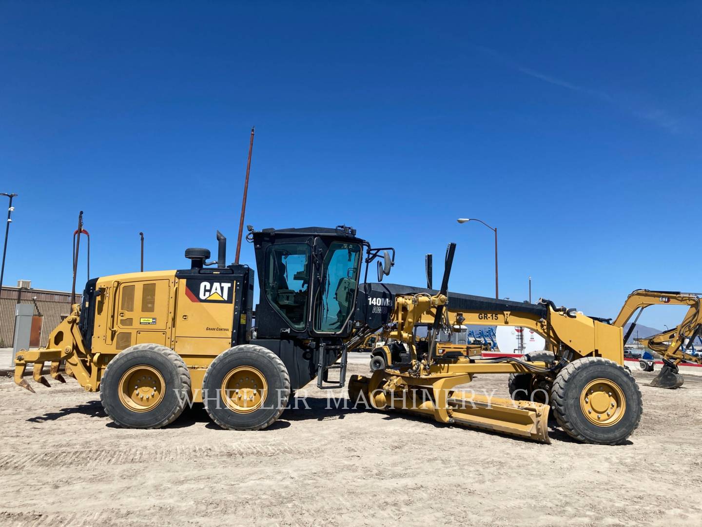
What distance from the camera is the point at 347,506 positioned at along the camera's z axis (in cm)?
436

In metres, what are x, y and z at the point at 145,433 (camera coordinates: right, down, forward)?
(-2.89, 2.38, 7.25)

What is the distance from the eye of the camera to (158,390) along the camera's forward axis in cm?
766

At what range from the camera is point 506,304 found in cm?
855

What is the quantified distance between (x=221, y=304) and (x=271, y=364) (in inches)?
56.6

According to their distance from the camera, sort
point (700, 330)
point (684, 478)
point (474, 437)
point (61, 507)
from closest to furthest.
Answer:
point (61, 507) → point (684, 478) → point (474, 437) → point (700, 330)

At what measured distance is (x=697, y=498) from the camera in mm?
4715

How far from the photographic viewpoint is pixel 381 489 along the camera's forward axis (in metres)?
4.81

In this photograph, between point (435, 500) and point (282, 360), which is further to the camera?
point (282, 360)

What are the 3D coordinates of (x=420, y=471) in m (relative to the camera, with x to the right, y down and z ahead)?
(0.74, 2.20, 5.47)

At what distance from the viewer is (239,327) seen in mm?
8172

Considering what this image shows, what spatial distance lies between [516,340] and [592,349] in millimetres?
24224

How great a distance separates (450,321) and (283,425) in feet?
10.3

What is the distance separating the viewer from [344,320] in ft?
27.0

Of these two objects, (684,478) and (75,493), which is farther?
(684,478)

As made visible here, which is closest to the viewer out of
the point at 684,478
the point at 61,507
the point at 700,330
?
the point at 61,507

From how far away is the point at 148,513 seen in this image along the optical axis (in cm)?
408

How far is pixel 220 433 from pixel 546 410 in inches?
177

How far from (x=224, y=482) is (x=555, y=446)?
4.38 meters

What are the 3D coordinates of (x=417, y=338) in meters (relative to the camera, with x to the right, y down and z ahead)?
(1.18, 1.33, 9.22)

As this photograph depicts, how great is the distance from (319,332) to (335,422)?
1.49m

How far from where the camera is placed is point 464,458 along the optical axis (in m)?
6.04

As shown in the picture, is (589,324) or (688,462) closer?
(688,462)
